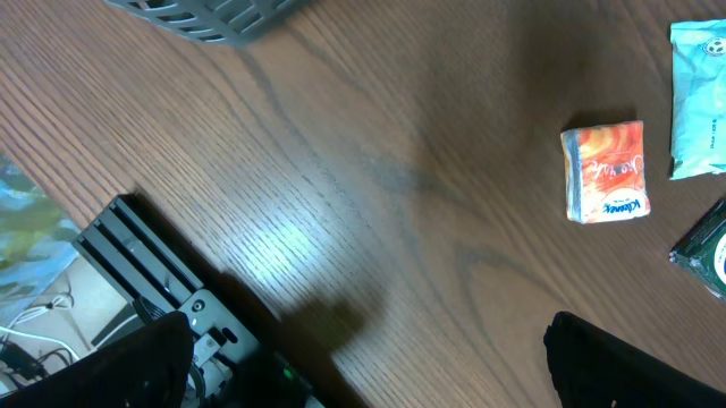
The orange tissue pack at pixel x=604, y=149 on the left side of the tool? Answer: no
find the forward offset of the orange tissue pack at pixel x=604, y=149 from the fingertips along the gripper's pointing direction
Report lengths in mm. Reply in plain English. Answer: The along-axis distance from the fingertips to the orange tissue pack at pixel x=604, y=149 works out to 191 millimetres.
